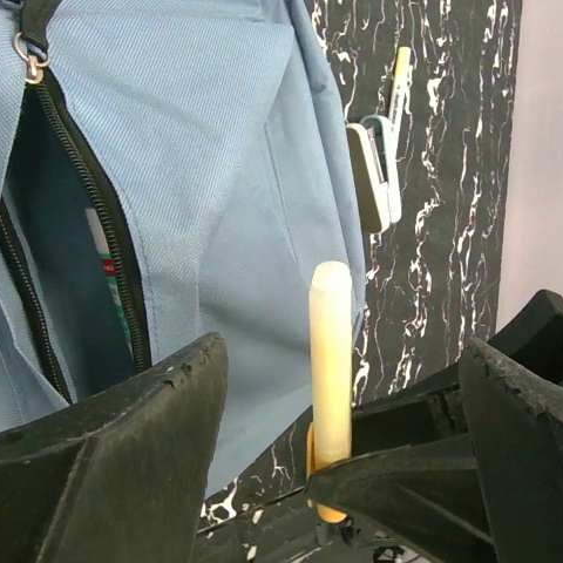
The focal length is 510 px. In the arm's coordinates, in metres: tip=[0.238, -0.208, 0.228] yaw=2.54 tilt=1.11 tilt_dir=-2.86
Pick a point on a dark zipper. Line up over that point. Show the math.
Dark zipper: at (12, 251)
Spot straight below the gripper: (179, 316)
Offset right in the image ≈ -0.045 m
Offset up in the image ≈ 0.026 m
Image right, in the arm's axes = (cos(yaw), sin(yaw)) = (cos(2.54), sin(2.54)) = (-0.824, 0.566)
Image up, in the arm's axes = (-sin(yaw), cos(yaw)) = (-0.566, -0.824)
Move = offset right × image right + offset up × image up = -0.045 × (-0.824, 0.566) + 0.026 × (-0.566, -0.824) = (0.022, -0.047) m
New position = tip + move = (0.238, -0.208) + (0.022, -0.047) = (0.260, -0.255) m
Length of the move = √(0.022² + (-0.047)²) = 0.052 m
Lined up before moving (within 0.02 m)? 0.052 ≥ 0.02, so no
